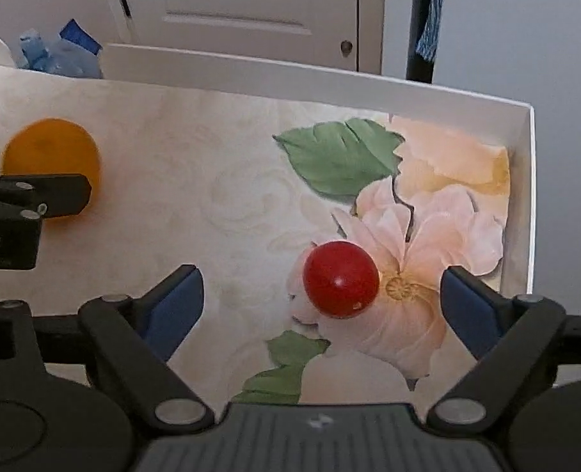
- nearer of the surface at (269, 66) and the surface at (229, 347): surface at (229, 347)
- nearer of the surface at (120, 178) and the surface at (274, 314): surface at (274, 314)
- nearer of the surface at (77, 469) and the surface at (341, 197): surface at (77, 469)
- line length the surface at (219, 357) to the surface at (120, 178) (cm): 12
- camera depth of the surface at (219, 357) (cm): 20
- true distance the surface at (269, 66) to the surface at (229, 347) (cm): 15
